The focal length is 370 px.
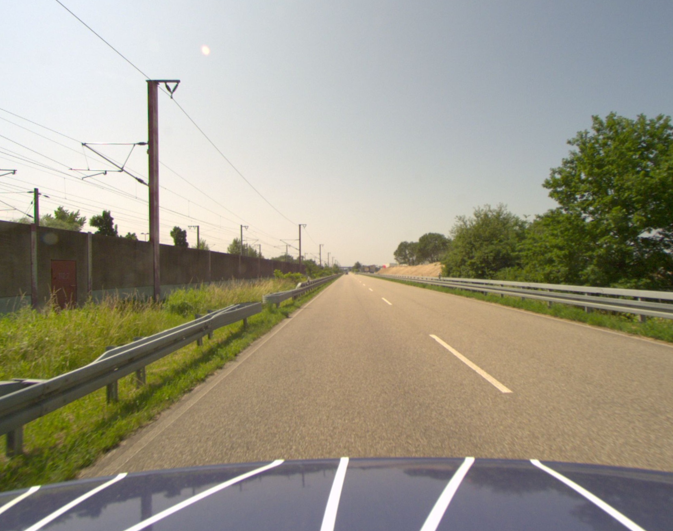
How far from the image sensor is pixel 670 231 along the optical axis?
13.0 m

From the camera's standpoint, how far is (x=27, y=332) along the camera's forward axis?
24.4ft

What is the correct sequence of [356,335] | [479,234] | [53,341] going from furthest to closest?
[479,234] > [356,335] > [53,341]

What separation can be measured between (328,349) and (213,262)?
841 inches

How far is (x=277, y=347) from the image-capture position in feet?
27.5

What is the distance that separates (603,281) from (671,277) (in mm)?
5253

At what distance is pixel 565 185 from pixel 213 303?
1632 cm

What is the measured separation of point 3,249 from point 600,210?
2242 cm

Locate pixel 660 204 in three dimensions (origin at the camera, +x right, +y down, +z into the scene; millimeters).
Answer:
(10904, -2029, 12221)

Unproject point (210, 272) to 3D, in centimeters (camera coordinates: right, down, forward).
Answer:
(-897, 51, 2676)

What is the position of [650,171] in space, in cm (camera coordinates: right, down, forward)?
(1120, -333, 1300)

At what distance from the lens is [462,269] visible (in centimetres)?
2722

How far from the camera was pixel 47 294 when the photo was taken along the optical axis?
12383 mm

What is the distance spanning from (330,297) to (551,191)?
13652 millimetres

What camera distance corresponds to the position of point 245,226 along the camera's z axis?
3136 inches

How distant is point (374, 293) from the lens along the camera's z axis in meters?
22.5

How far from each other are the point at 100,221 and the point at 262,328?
66420mm

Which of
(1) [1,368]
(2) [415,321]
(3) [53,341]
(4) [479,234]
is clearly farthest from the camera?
(4) [479,234]

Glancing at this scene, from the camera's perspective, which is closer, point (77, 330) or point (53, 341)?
point (53, 341)

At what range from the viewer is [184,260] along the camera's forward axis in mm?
22427

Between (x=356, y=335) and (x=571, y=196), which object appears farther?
(x=571, y=196)

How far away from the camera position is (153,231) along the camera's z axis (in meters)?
19.2

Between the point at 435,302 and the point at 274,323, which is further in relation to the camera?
the point at 435,302
